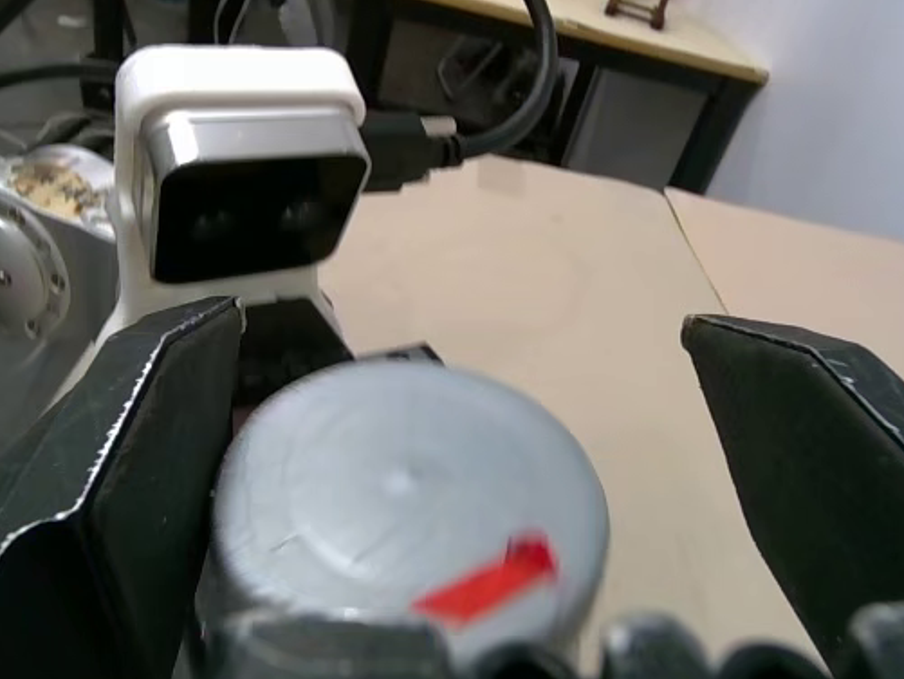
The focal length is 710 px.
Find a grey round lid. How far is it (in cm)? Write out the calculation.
Location: (383, 484)
Endpoints: (228, 456), (605, 554)
Apparent size = sqrt((605 - 228)**2 + (554 - 456)**2) = 390 px
Actual size ~ 4.6 cm
Depth = focal length * actual size / apparent size = 710 * 4.6 / 390 = 8.4 cm
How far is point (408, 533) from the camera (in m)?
0.078
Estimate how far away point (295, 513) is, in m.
0.079
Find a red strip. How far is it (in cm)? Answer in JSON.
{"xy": [527, 566], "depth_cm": 7.6}
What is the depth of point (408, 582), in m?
0.073
